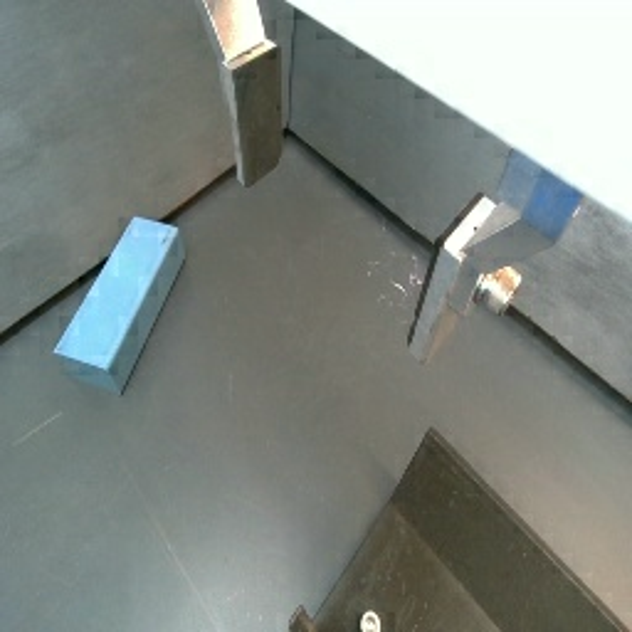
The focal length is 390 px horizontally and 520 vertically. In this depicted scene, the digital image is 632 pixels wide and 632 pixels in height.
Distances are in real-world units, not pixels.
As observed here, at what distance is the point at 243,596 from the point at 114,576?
0.071 meters

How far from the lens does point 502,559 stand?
19.0cm

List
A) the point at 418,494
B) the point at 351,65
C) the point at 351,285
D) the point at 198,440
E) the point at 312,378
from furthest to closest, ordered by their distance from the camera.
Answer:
the point at 351,65, the point at 351,285, the point at 312,378, the point at 198,440, the point at 418,494

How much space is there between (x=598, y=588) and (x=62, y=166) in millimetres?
402

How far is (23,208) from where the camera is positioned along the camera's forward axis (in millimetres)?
277

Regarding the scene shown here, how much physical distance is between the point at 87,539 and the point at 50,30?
26.9cm

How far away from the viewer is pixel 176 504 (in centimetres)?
22.7

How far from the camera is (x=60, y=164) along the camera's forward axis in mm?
288

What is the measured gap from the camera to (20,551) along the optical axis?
8.43 inches

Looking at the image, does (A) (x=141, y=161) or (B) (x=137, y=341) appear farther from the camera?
(A) (x=141, y=161)

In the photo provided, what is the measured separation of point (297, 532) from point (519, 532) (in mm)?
115

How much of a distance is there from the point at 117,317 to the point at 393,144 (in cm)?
24.3

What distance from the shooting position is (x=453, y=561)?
203 mm

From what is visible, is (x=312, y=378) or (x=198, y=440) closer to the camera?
(x=198, y=440)

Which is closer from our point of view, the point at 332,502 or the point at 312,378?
the point at 332,502

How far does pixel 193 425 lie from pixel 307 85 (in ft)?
0.884

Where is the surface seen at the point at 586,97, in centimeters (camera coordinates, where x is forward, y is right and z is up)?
(6.0, 4.3, 2.6)

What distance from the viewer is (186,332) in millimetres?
284

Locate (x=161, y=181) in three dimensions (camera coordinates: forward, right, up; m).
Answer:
(0.327, -0.125, 0.088)

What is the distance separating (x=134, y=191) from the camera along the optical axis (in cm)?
31.6

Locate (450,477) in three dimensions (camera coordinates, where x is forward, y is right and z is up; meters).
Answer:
(0.202, 0.075, -0.063)

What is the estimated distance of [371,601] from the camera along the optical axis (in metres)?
0.198

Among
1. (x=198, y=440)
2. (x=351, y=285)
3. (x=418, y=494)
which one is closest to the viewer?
(x=418, y=494)
